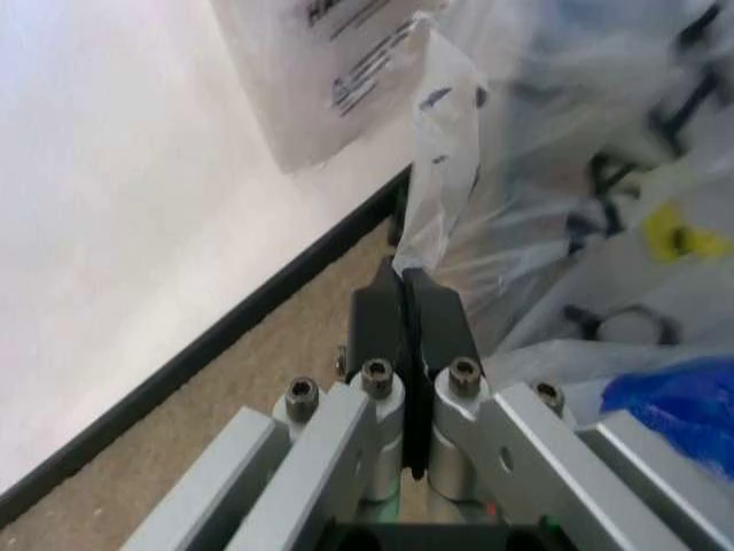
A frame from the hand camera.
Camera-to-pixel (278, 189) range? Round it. 48 centimetres
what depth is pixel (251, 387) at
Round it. 56 centimetres
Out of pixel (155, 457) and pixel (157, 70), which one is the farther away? pixel (155, 457)
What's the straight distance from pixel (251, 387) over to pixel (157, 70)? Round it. 35 centimetres
